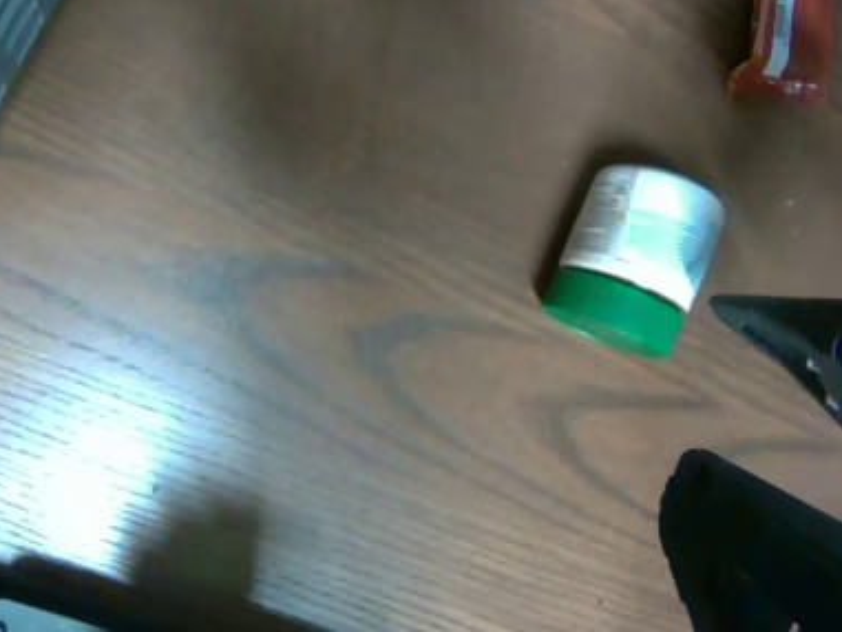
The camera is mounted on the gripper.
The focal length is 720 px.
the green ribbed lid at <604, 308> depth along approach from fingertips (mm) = 226
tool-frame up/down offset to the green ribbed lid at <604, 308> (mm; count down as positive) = 113
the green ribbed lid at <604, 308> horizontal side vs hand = right
